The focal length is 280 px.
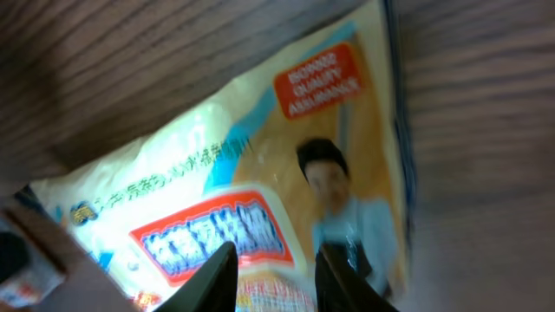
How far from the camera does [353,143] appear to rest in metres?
0.12

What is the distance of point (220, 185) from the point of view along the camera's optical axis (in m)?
0.13

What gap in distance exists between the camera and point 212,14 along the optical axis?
0.13 m

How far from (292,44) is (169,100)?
0.247ft

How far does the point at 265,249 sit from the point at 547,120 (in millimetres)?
137

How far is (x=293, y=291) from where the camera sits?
14.0 centimetres

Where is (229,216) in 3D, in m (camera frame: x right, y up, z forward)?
(-0.021, -0.029, 0.133)

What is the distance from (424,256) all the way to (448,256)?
0.01 m

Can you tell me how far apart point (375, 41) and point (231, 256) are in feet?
0.33

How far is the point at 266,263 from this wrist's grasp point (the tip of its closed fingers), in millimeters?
47

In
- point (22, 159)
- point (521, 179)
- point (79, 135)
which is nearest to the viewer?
point (521, 179)

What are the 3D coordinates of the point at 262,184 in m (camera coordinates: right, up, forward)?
(-0.006, -0.013, 0.123)

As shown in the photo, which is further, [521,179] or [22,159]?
[22,159]

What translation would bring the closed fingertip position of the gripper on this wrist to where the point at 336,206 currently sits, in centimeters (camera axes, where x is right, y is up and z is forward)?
(2.7, 1.2, 3.1)

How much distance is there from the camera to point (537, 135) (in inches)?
4.88

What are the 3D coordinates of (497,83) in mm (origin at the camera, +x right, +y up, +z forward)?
(95, 30, 119)

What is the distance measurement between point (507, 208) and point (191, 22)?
182 mm

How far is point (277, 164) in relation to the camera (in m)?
0.12

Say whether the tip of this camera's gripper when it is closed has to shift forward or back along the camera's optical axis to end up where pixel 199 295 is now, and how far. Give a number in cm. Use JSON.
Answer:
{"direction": "back", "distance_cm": 3.5}

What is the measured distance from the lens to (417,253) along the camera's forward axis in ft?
0.53

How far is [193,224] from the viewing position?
5.49 inches

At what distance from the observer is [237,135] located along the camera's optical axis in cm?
12.1

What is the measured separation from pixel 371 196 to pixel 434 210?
4.6cm

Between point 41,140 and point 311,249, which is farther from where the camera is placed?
point 41,140

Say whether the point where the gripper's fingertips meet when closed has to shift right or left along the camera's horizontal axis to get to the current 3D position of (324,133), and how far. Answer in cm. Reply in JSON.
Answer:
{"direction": "right", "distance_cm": 2.1}

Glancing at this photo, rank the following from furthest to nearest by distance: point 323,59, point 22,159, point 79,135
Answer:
point 22,159 → point 79,135 → point 323,59
